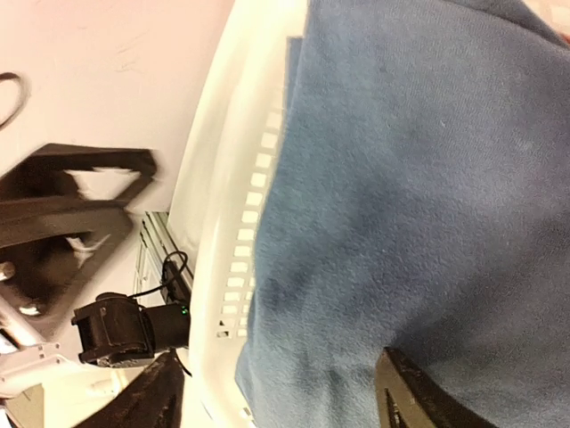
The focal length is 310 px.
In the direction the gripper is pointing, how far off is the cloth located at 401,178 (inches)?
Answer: 1.2 in
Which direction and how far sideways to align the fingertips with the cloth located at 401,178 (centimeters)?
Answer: 4.1 cm to the right
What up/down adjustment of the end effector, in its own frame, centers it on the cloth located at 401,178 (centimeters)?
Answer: 5.5 cm up
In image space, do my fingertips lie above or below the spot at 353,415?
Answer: above
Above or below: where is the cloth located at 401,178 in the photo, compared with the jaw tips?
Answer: above
